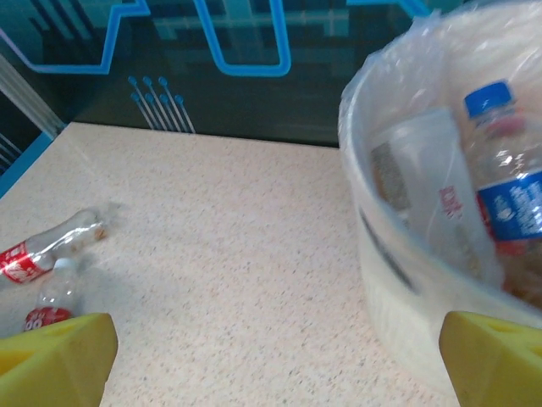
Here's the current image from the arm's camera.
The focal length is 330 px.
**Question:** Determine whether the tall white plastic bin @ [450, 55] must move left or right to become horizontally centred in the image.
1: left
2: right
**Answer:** 1: left

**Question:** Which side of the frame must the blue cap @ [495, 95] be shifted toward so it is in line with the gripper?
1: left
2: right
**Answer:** 1: left

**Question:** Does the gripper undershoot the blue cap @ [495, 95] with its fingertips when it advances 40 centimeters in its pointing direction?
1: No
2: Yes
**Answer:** 1: No

